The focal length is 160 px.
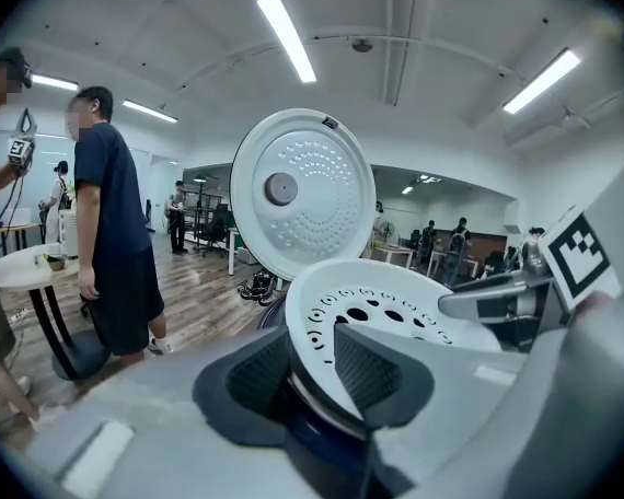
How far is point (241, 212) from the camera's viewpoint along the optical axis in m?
0.182

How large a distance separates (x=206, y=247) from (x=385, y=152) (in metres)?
4.014

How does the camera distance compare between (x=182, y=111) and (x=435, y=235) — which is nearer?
(x=182, y=111)

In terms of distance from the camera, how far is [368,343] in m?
0.074

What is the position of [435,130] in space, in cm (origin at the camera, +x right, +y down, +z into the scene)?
(210.7, -200.2, 204.0)

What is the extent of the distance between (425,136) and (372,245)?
2.136m

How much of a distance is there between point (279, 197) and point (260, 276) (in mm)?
2138

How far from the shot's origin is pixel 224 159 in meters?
3.241

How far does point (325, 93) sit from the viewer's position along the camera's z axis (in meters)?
2.343

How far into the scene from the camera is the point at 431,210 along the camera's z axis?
4470mm

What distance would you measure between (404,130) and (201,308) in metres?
3.849

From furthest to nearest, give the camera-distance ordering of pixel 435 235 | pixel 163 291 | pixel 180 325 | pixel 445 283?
pixel 435 235 → pixel 445 283 → pixel 163 291 → pixel 180 325

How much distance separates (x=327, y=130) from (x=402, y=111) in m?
3.280

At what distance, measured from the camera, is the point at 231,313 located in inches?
61.15

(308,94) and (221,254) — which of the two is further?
(221,254)

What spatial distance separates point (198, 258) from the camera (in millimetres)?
2792

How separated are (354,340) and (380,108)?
3484 millimetres

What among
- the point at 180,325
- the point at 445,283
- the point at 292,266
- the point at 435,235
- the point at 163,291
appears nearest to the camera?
the point at 292,266

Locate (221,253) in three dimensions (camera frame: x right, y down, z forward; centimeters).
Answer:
(-196.8, 9.5, 333.7)

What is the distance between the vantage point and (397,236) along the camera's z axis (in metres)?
5.093

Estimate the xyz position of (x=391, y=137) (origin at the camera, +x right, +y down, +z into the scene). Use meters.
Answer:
(1.345, -1.882, 2.293)

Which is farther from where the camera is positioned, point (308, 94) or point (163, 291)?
point (308, 94)

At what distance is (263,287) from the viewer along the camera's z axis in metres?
2.028
